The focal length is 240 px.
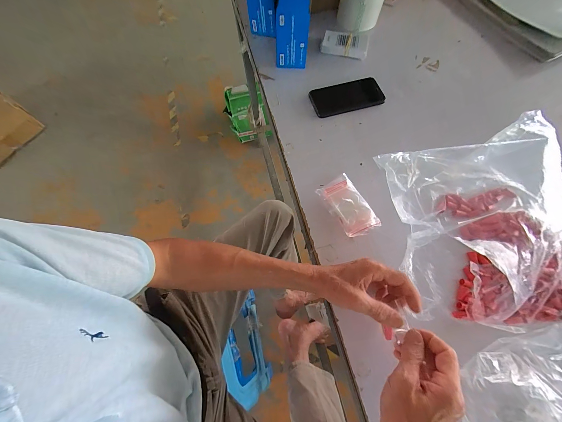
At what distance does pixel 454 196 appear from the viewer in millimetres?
441

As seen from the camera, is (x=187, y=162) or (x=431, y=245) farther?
(x=187, y=162)

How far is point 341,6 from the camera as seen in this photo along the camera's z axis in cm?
65.4

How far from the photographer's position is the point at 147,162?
62.41 inches

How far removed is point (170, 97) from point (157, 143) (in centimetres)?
39.0

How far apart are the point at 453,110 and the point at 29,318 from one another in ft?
2.69

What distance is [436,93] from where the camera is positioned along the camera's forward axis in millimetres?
588

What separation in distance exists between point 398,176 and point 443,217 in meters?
0.11

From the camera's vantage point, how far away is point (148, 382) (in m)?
0.29

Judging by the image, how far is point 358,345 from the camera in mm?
355

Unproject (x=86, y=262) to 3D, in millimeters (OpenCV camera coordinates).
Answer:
(-207, 55, 253)

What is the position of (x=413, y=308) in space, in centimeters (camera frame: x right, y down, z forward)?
(17.9, 13.1, 32.0)

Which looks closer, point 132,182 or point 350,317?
point 350,317

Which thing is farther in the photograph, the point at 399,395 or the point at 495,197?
the point at 495,197

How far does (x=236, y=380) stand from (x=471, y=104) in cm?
90.0

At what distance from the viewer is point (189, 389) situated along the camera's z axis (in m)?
0.35

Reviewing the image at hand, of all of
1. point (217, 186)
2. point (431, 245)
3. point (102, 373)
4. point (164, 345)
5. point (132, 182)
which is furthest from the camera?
point (132, 182)

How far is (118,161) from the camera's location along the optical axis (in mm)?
1638

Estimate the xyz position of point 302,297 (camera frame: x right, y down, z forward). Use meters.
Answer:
(0.082, 0.330, 0.901)

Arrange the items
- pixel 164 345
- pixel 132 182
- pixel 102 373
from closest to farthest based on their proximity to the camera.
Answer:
pixel 102 373 → pixel 164 345 → pixel 132 182

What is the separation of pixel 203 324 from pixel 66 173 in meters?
1.87

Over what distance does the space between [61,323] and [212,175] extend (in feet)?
4.13

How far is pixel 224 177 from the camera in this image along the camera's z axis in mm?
1384
